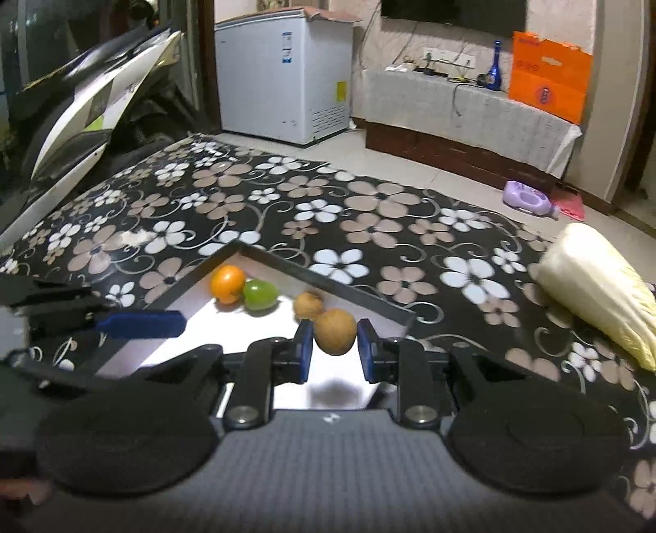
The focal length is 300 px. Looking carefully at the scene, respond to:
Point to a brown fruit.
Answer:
(335, 331)

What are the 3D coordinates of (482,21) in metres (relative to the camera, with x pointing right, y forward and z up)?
(0.893, 1.256, 1.379)

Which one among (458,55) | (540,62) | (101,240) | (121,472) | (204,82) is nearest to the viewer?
(121,472)

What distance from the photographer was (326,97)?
5.878 ft

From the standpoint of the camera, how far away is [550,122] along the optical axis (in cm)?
110.8

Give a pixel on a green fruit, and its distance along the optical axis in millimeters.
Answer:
[260, 294], 248 millimeters

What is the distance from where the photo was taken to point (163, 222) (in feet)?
1.226

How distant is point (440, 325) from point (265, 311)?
15.4cm

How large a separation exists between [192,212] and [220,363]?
360mm

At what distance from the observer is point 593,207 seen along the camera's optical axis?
1.436 m

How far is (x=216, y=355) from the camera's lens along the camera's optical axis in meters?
0.084

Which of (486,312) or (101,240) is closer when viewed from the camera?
(486,312)

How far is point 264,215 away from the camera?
15.14 inches

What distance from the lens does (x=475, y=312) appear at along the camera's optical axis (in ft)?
0.863

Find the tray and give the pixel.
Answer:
[328, 282]

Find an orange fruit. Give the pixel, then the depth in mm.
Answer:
(228, 283), 248 mm

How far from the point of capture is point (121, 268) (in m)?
0.298

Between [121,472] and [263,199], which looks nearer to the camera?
[121,472]

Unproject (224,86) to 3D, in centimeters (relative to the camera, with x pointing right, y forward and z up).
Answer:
(-78.3, 186.6, 119.3)

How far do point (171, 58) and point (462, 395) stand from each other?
138.8 cm

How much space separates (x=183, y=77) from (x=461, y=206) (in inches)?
90.49
